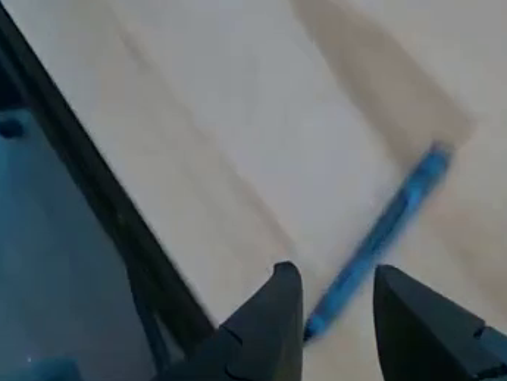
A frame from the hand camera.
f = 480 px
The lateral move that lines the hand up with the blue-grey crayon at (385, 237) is 2.0 centimeters right.
